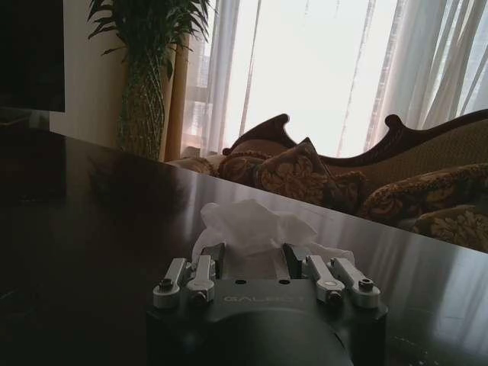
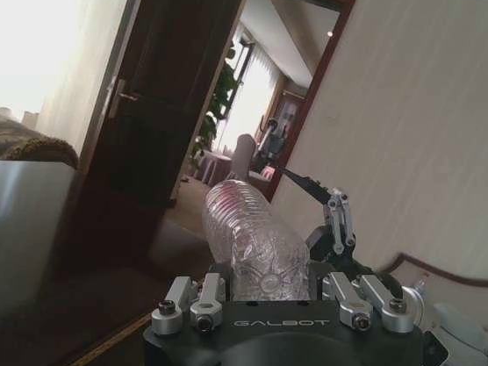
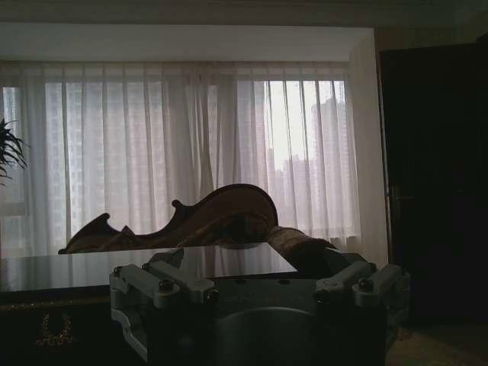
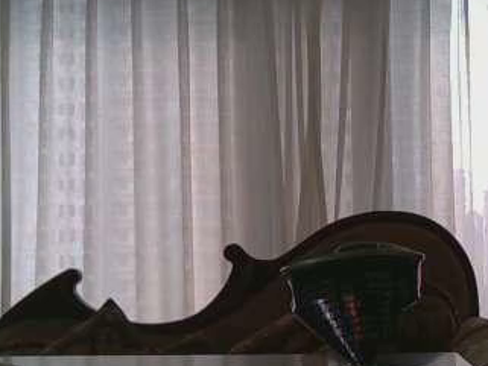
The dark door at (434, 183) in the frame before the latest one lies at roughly 2.1 meters from the camera.
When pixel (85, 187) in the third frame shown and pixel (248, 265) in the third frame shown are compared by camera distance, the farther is pixel (85, 187) in the third frame shown.
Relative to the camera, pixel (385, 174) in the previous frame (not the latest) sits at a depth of 2.1 meters.
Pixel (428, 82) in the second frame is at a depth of 2.1 meters.
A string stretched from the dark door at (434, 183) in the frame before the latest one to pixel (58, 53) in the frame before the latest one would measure 3.2 meters.
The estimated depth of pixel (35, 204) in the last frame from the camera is 2.7 meters.
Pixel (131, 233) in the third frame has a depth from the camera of 2.0 meters.
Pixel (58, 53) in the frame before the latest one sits 2.5 meters from the camera.
